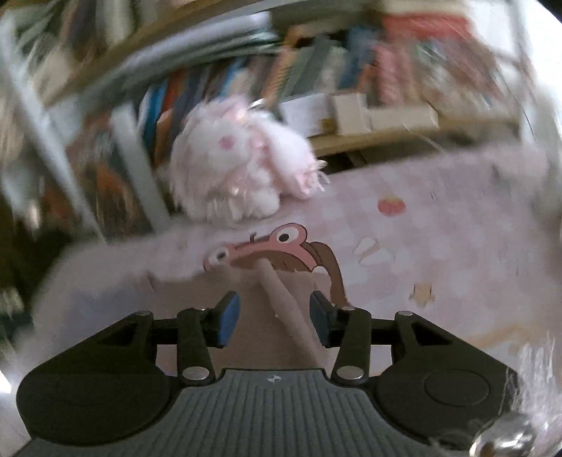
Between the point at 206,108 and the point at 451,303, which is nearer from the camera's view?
the point at 451,303

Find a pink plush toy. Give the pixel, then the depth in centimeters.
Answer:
[242,165], 32.0 centimeters

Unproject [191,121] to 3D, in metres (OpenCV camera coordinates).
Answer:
(-0.104, -0.146, 0.308)

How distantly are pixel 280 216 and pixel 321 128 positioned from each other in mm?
182

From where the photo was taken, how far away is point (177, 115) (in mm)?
421

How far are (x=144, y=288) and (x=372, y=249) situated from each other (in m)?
0.286

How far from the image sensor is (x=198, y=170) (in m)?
0.338

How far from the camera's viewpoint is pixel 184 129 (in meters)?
0.317

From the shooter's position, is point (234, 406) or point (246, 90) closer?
point (234, 406)

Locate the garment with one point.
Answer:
(285, 309)

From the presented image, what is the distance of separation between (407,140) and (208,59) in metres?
0.341

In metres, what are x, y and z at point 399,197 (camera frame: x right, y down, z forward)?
(0.168, -0.047, 0.313)

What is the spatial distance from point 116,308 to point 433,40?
66.6 centimetres

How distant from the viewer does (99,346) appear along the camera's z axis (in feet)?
0.193

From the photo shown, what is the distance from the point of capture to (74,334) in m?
0.302

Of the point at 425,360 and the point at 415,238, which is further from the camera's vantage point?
the point at 415,238

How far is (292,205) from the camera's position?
1.209 ft

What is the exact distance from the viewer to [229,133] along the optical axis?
303mm

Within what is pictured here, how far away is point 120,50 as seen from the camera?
269 mm
